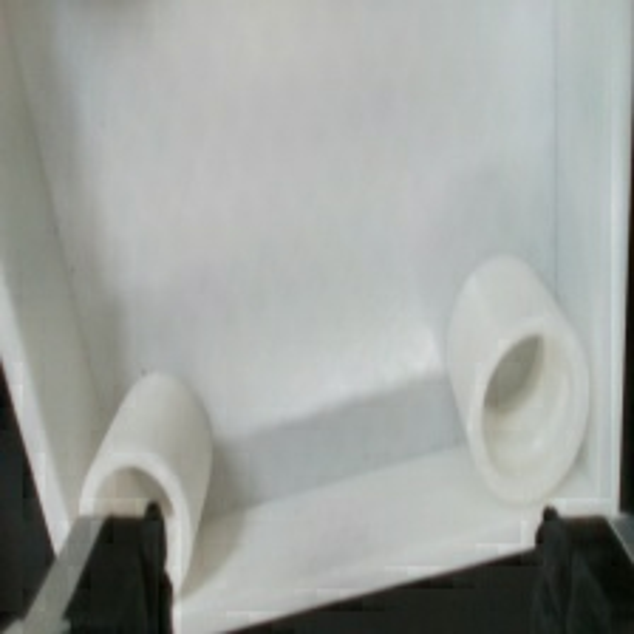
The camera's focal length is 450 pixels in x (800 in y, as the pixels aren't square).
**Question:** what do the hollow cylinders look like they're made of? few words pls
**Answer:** smooth white plastic

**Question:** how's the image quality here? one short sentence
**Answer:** The image is soft and slightly blurry, with low detail.

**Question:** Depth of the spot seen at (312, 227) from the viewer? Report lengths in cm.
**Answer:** 13.8 centimeters

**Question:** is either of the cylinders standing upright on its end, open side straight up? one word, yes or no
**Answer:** No

